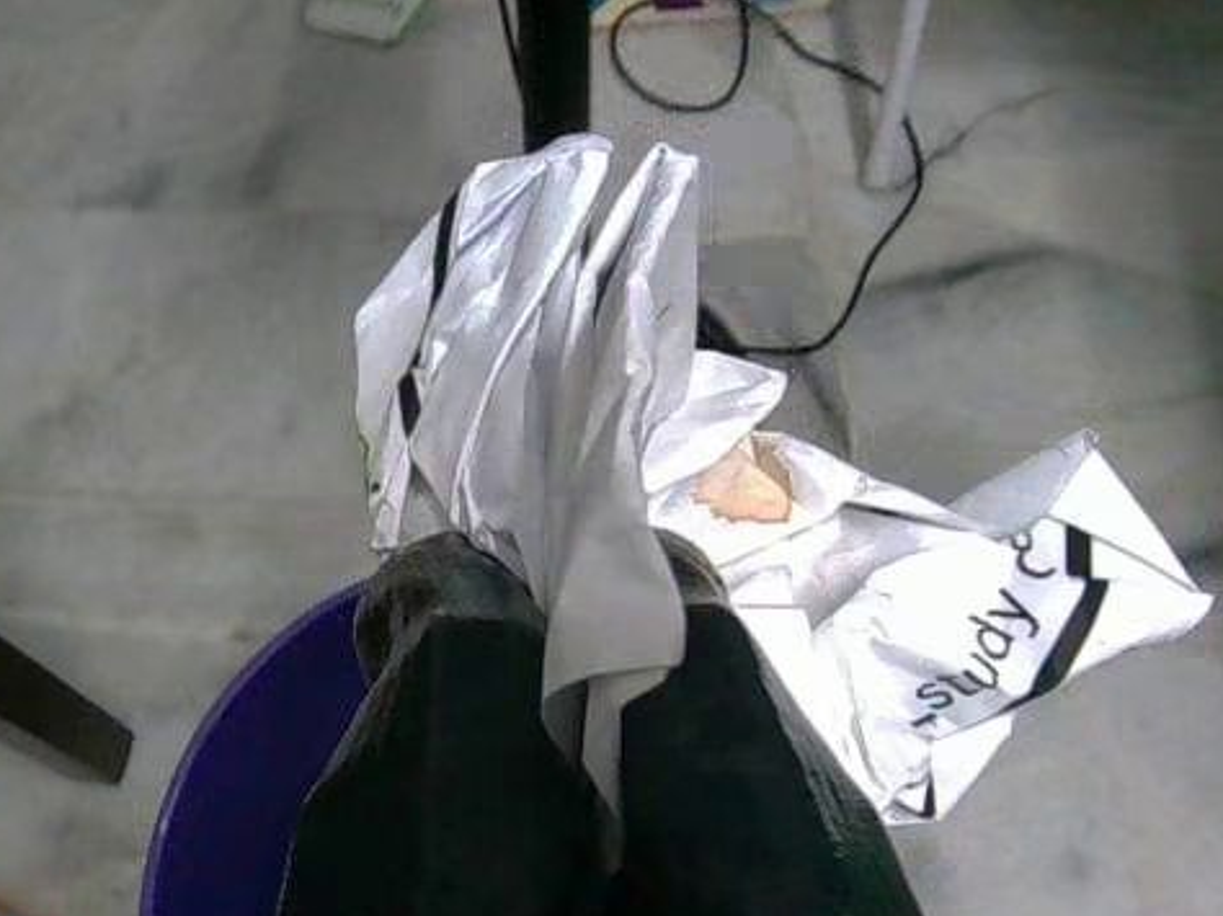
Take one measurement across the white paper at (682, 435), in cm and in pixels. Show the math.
Real size: about 8.2 cm
Edge pixels: (460, 191), (982, 766)
Apparent size = sqrt((982 - 460)^2 + (766 - 191)^2) = 777 px
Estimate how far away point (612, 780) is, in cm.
6.1
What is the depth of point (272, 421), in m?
0.819
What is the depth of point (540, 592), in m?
0.084
